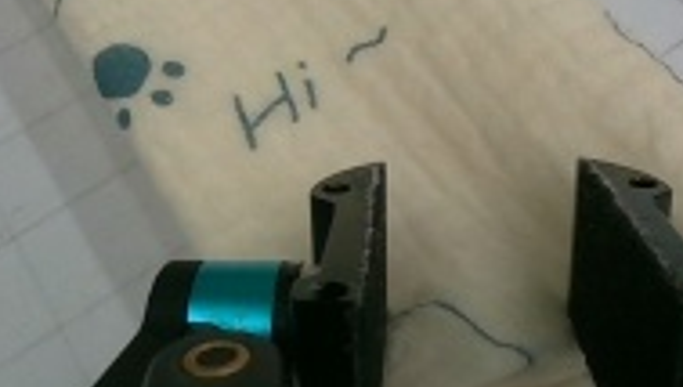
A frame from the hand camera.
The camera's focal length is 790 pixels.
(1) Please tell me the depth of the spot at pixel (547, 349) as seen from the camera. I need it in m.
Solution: 0.091 m
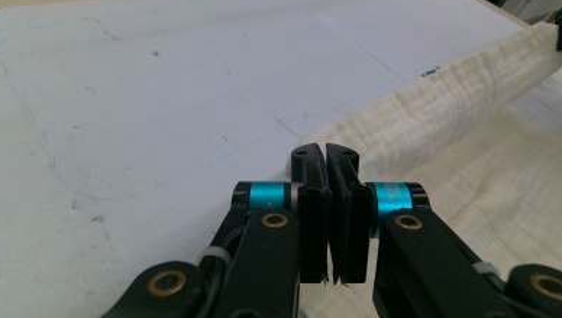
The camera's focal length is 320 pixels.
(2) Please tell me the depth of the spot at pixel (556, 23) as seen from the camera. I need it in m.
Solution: 0.231 m
